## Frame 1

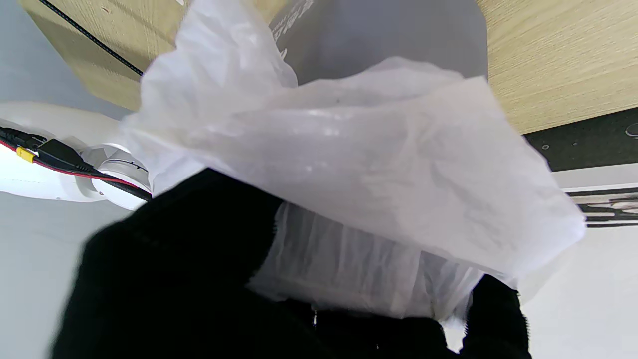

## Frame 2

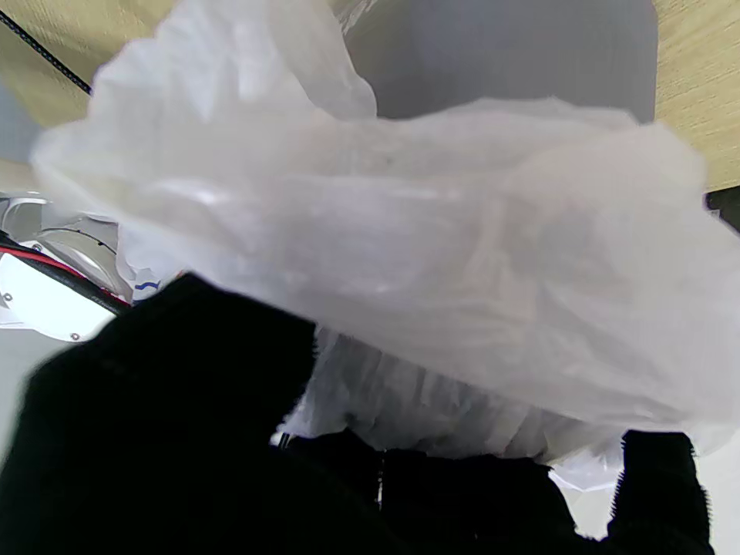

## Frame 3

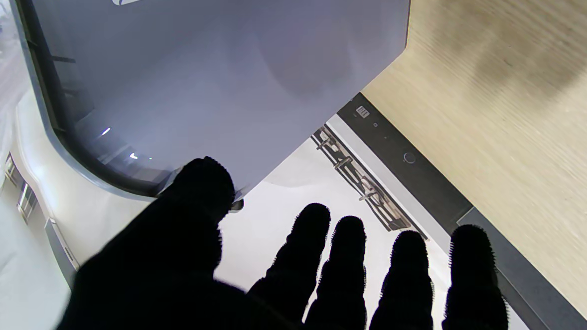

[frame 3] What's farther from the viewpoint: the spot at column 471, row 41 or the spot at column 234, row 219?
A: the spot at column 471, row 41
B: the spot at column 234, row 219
B
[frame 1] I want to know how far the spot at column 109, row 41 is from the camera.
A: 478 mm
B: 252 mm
A
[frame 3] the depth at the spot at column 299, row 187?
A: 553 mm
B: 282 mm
A
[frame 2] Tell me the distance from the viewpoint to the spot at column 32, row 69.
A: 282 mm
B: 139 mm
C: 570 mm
C
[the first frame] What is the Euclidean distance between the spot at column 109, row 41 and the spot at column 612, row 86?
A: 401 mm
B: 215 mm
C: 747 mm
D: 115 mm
C
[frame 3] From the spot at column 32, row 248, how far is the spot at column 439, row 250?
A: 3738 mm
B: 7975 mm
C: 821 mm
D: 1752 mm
C
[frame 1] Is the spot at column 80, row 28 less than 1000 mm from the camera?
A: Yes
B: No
A
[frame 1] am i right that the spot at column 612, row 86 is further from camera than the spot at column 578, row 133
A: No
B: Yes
A
